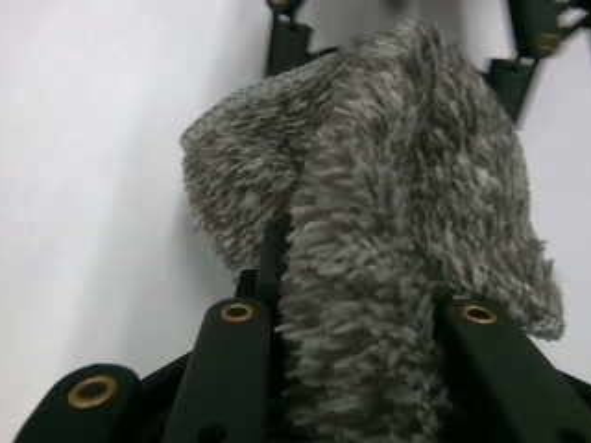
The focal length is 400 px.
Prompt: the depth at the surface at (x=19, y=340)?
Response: Roughly 0.137 m from the viewpoint.

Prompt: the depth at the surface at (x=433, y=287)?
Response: Roughly 0.079 m from the viewpoint.

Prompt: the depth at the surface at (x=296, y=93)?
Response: Roughly 0.097 m from the viewpoint.

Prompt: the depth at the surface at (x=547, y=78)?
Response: Roughly 0.183 m from the viewpoint.

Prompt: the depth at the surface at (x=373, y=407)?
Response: Roughly 0.064 m from the viewpoint.

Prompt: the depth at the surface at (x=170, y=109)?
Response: Roughly 0.174 m from the viewpoint.

